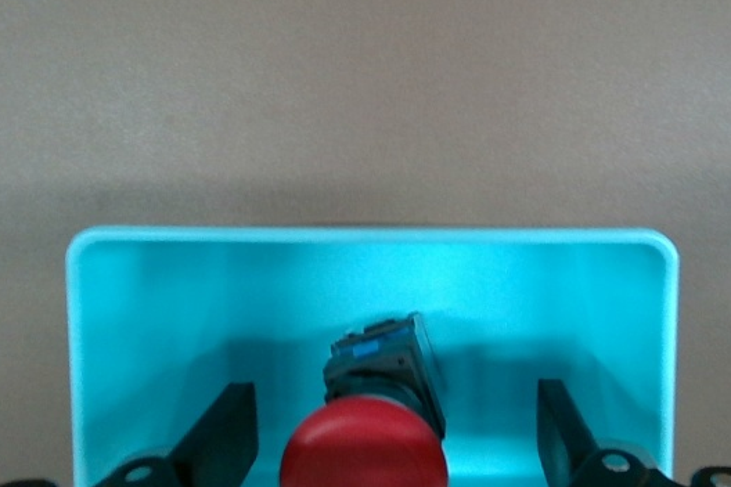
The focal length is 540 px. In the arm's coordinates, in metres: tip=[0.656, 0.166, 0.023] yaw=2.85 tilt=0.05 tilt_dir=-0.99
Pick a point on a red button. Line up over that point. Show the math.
Red button: pixel (363, 480)
Spot straight below the gripper: (398, 398)
Offset right in the image ≈ -0.004 m
Offset up in the image ≈ 0.000 m
Image right, in the arm's axes = (cos(yaw), sin(yaw)) = (cos(2.85), sin(2.85)) = (-0.958, 0.287)
Image up, in the arm's axes = (-sin(yaw), cos(yaw)) = (-0.287, -0.958)
Move = offset right · image right + offset up · image up = -0.004 · (-0.958, 0.287) + 0.000 · (-0.287, -0.958) = (0.004, -0.001) m
Goal = tip + move = (0.656, 0.166) + (0.004, -0.001) = (0.660, 0.165) m
Length of the move = √(0.004² + (-0.001)²) = 0.004 m
Lined up already (within 0.02 m)? 0.004 < 0.02, so yes
